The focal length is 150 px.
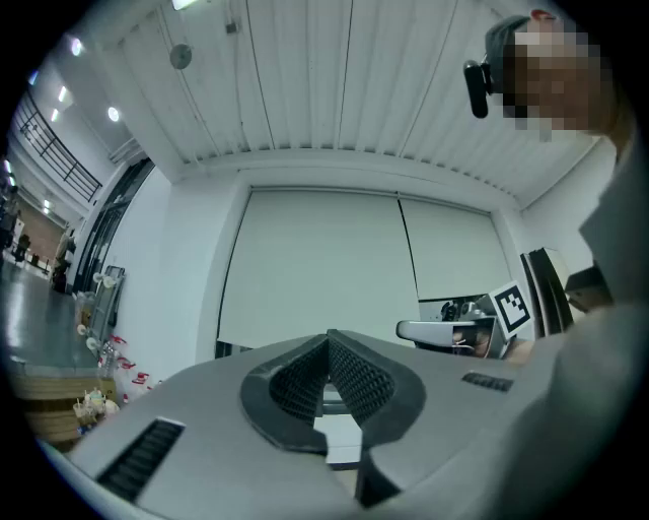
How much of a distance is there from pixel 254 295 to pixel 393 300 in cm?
105.5

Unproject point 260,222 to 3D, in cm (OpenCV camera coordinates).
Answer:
(-56.8, -32.2, 130.2)

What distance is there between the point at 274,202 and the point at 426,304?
1.601 meters

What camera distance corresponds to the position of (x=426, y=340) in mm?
152

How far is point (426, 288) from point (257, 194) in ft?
5.856

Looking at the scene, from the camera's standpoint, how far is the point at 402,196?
1.389 metres

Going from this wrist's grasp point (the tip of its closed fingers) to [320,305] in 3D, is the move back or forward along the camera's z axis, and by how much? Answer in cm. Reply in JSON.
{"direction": "forward", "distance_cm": 94.9}

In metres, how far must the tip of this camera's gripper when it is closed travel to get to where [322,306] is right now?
0.988

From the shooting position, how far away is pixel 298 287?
3.622 feet

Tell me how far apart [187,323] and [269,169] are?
1452 mm

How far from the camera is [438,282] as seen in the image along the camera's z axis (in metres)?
1.103

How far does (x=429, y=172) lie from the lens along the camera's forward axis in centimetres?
123.0

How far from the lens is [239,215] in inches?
51.12

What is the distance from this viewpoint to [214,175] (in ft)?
4.275

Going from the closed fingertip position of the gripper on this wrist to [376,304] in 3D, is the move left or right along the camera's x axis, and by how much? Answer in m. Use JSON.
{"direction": "right", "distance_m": 0.381}

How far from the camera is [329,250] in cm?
120.0

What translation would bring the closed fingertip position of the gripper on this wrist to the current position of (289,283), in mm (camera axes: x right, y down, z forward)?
(-259, 135, 1005)

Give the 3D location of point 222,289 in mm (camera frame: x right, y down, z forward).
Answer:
(-817, 255, 1101)

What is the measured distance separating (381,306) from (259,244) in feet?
3.579

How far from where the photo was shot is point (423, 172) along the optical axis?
1.220m

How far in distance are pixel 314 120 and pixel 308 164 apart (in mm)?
381

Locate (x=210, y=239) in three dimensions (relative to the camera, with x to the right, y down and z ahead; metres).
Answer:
(-0.880, -0.152, 1.033)
